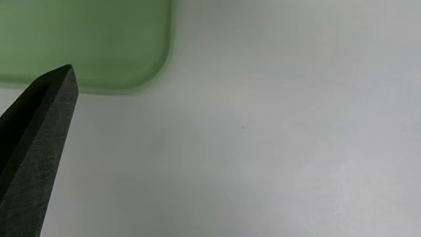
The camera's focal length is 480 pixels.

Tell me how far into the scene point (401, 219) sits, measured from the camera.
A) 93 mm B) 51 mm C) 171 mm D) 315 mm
D
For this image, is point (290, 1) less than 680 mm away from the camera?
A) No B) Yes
B
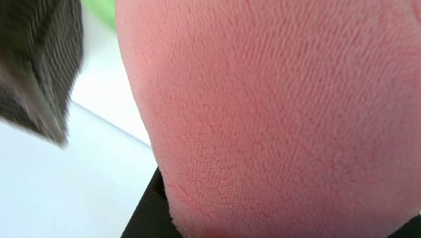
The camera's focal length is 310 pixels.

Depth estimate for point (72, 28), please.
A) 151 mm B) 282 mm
B
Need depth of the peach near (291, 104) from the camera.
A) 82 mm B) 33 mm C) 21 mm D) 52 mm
D
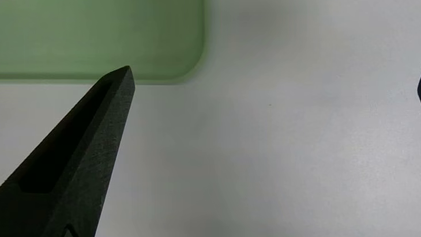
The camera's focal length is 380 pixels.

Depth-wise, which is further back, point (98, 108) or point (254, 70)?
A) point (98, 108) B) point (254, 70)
B
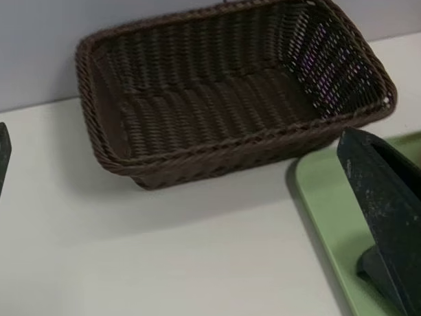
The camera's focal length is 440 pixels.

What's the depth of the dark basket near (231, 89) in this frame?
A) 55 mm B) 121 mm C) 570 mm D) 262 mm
C
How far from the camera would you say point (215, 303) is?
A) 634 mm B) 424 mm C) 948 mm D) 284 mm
B
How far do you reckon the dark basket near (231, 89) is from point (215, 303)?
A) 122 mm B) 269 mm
B
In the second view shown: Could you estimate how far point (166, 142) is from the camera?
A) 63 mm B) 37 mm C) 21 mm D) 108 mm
A
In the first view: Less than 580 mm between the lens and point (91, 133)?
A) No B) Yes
B
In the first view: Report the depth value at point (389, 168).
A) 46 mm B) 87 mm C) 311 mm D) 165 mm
C
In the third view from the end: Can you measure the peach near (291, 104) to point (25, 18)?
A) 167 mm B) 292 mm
A
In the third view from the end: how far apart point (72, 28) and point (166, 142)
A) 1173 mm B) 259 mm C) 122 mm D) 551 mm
B
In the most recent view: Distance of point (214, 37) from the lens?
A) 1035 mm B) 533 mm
B
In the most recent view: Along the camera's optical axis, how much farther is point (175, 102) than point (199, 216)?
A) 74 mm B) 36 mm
A
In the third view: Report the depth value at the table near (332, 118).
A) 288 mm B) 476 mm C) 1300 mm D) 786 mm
A
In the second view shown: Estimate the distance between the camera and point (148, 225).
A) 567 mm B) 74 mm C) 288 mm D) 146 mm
B
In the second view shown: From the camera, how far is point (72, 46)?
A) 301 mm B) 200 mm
A
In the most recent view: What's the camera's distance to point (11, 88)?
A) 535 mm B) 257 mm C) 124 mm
A
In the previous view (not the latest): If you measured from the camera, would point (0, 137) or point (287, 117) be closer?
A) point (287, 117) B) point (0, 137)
A
